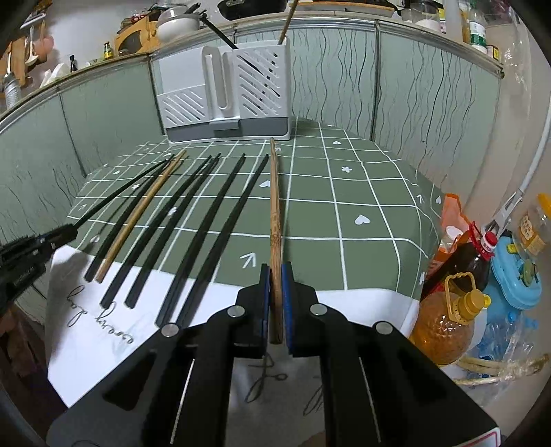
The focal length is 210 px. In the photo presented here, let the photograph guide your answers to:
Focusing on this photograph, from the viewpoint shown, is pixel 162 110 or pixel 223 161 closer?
pixel 223 161

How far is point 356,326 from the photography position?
2.87 inches

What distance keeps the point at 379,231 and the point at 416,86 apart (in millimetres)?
543

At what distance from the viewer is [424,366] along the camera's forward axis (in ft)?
0.141

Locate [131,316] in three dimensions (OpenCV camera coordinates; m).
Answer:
(-0.107, 0.073, 0.120)

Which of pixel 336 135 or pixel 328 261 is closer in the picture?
pixel 328 261

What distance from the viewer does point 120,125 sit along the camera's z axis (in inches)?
24.89

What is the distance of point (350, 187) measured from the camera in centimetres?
22.7

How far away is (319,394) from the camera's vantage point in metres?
0.085

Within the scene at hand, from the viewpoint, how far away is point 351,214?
193 millimetres

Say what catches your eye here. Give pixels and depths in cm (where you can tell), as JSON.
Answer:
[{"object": "blue container", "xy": [517, 279]}, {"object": "wooden chopstick", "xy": [274, 192]}, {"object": "holder", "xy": [224, 96], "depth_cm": 30.1}]

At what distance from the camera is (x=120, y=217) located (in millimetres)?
207

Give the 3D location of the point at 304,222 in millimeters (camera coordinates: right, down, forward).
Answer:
(28, 3, 188)

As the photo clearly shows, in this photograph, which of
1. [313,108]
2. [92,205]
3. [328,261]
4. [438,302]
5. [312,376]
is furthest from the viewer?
[313,108]

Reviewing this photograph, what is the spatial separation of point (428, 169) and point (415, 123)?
16.2 cm

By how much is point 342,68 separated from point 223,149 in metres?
0.454

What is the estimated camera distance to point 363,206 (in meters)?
0.201

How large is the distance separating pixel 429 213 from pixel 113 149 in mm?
983
